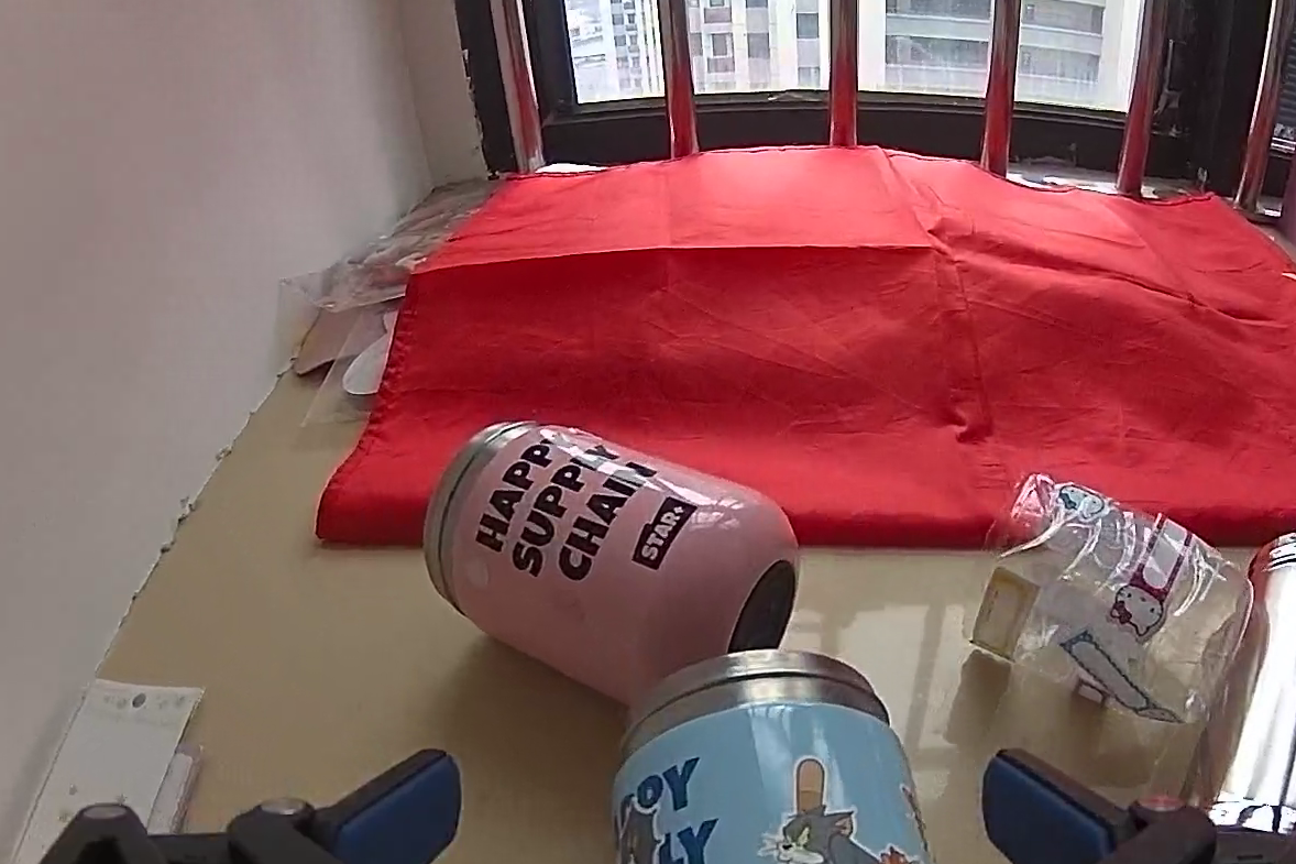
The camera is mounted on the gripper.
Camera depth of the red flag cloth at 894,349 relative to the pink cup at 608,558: farther.
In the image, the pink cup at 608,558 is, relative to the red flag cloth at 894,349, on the left.
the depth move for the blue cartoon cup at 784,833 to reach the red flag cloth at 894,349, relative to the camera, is farther
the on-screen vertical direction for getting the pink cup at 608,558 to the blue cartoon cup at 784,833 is down
